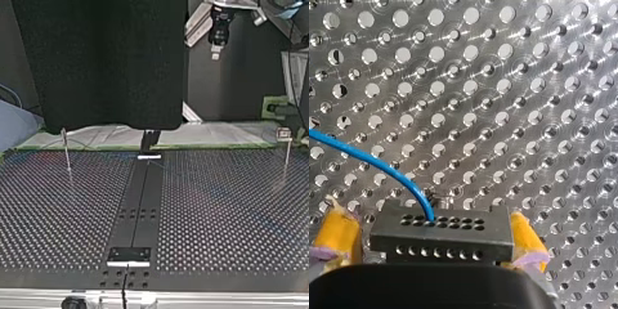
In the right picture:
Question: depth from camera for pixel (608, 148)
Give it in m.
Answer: 0.271 m

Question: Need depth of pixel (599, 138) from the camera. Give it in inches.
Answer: 10.5 in

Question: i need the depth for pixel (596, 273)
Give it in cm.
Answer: 30.5 cm

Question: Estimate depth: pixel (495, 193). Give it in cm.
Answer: 27.5 cm

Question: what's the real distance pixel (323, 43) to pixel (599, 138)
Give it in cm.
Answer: 18.7 cm

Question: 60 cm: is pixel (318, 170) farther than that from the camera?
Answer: No

